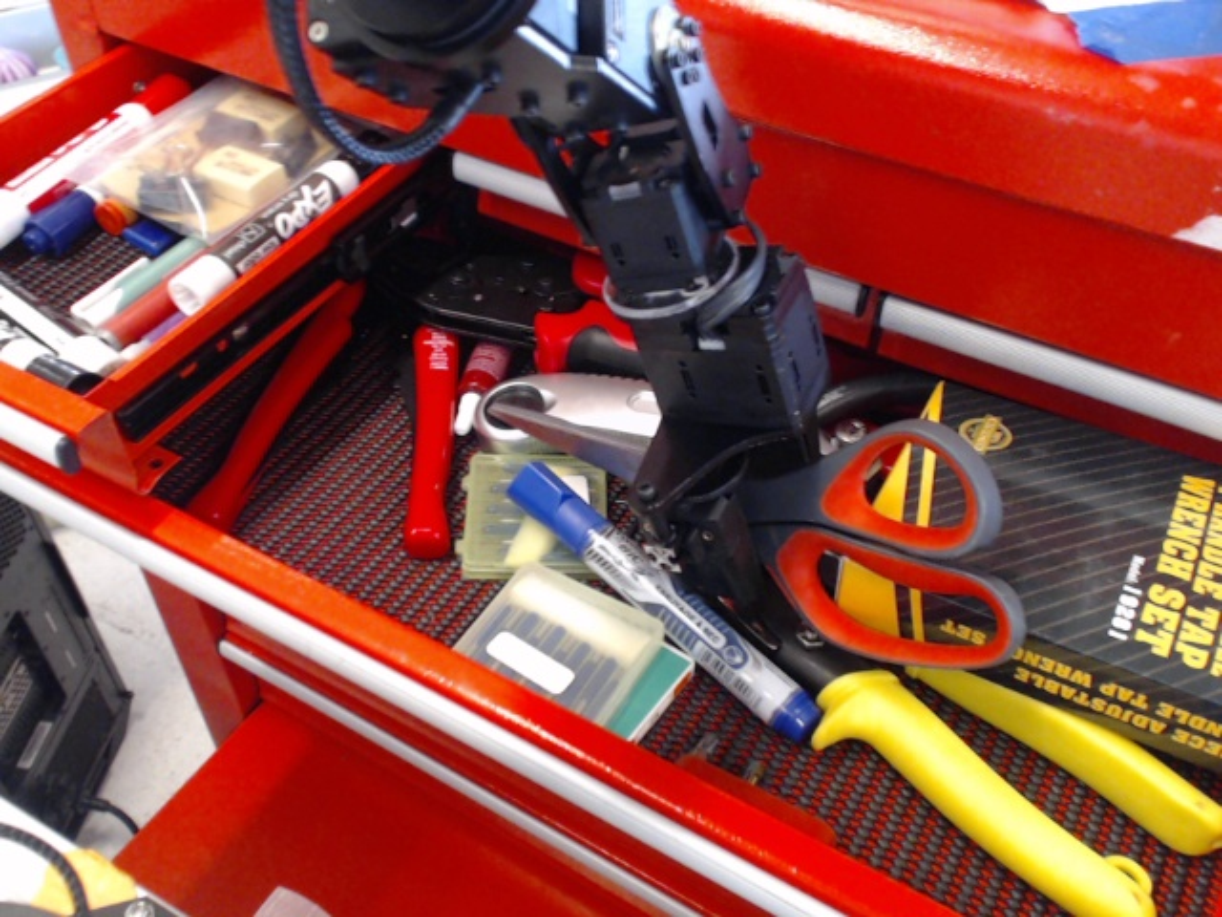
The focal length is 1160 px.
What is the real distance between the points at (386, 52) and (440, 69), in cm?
1.3
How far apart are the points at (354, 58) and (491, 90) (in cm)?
3.2
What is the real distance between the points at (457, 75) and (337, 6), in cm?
2.8
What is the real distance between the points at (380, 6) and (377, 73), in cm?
3.1
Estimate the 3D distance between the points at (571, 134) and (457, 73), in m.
0.049
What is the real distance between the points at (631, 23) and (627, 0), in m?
0.005
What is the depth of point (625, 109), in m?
0.270
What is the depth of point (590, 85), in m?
0.253
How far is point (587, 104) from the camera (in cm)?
26.5
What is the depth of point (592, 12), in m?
0.250
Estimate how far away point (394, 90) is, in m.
0.253
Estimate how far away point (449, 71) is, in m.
0.243
